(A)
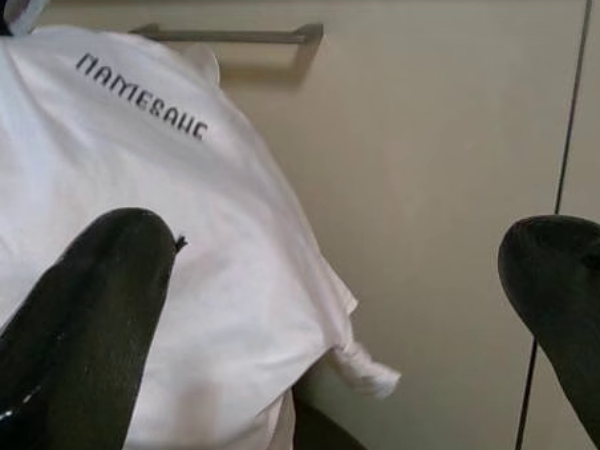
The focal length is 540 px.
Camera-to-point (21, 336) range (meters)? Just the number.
0.063
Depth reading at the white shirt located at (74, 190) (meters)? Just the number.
0.211
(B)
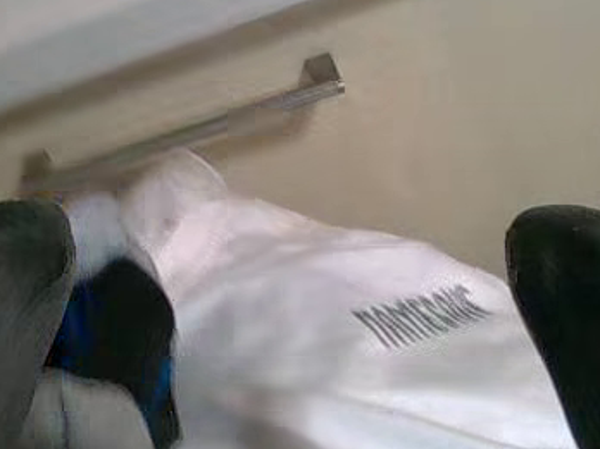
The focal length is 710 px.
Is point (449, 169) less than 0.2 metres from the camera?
no
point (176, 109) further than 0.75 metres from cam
no
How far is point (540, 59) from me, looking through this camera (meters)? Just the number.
0.419
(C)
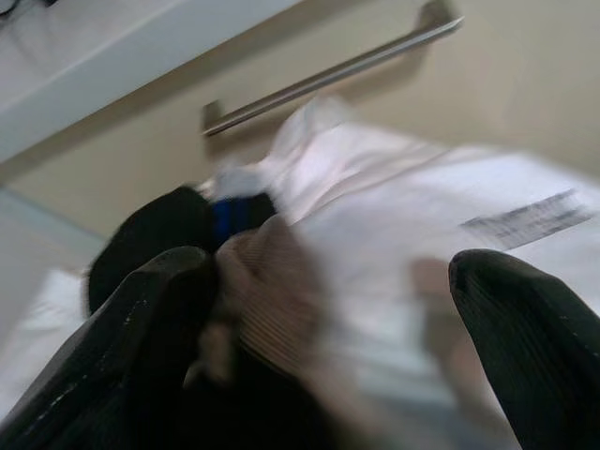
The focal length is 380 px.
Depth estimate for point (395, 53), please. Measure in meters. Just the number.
0.256
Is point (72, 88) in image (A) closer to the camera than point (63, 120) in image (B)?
yes
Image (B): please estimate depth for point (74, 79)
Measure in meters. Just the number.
0.362
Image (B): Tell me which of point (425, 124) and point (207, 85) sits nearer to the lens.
point (207, 85)
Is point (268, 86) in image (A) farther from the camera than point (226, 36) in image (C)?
yes
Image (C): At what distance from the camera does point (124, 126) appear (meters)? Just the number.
0.320
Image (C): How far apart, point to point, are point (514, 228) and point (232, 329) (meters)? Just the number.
0.109
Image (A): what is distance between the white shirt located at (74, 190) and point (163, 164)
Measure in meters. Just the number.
0.044
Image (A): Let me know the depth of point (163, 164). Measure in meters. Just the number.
0.243
